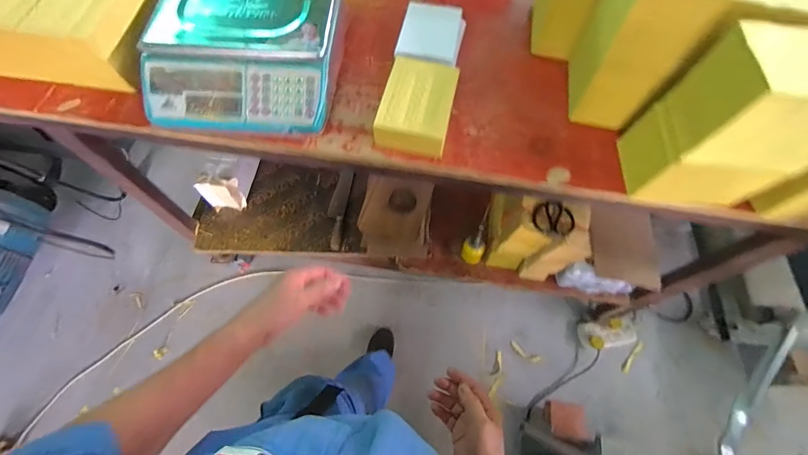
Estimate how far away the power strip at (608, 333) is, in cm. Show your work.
Endpoints: (578, 337), (636, 330)
Real size ~ 22.2 cm
Size in pixels = sqrt((636 - 578)**2 + (337 - 330)**2) = 58 px
Focal length ~ 360 px
Depth = focal length * real size / size in pixels = 360 * 22.2 / 58 = 137.8 cm
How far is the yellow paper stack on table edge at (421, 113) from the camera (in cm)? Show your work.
Endpoints: (423, 59), (403, 152)
Real size ~ 16.3 cm
Size in pixels = sqrt((423 - 403)**2 + (152 - 59)**2) = 95 px
Depth = focal length * real size / size in pixels = 360 * 16.3 / 95 = 61.8 cm
